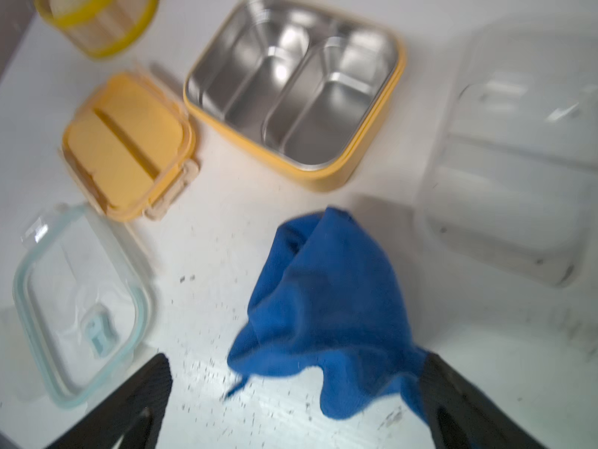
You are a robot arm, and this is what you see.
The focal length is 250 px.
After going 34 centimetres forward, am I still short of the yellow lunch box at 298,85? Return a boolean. False
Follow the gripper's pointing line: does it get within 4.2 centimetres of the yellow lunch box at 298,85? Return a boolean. False
